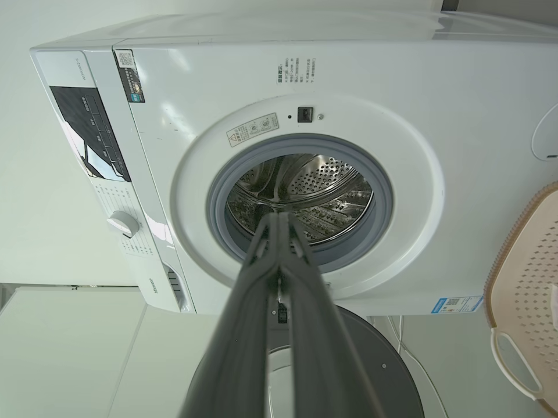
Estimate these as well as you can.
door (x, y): (371, 360)
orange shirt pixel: no orange shirt in this image
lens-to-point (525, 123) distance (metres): 0.41
